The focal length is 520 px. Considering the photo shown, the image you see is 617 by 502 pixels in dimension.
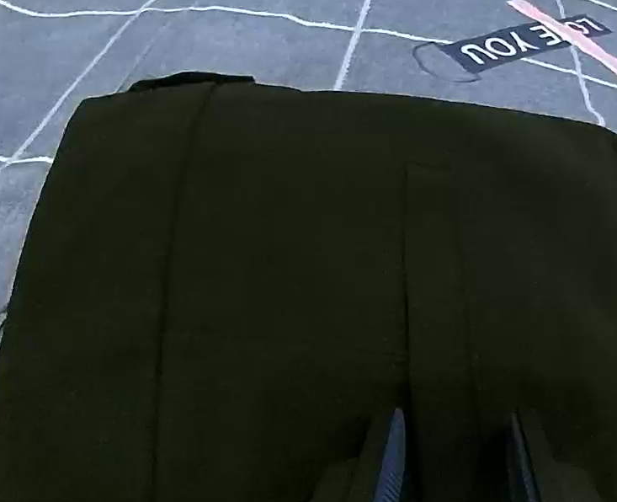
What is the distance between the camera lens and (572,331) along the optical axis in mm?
128

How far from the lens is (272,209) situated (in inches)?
5.57

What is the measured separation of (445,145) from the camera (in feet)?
0.529

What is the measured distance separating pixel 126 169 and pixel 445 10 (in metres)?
0.218

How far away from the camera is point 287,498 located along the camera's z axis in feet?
0.337

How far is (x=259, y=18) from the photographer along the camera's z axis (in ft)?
0.834

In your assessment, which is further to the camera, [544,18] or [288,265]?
[544,18]

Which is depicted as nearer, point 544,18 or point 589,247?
point 589,247

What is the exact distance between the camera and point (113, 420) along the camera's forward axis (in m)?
0.109

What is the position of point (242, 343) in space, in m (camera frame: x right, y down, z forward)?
(-0.016, 0.021, 0.122)

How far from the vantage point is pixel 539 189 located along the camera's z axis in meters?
0.156

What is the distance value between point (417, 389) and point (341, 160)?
7.1 cm

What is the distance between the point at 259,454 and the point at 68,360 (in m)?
0.052

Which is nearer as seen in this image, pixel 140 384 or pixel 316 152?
pixel 140 384

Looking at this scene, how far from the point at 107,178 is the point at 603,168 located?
0.551ft

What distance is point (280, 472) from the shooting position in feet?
0.347

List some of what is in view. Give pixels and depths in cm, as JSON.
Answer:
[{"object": "blue checked bedsheet", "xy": [214, 42], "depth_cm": 23.7}]

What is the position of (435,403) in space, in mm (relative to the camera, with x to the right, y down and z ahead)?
(29, 36, 117)
